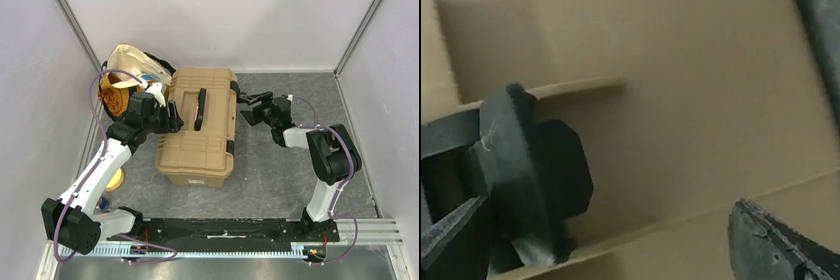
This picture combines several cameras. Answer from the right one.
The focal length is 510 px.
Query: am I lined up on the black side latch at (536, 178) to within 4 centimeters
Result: yep
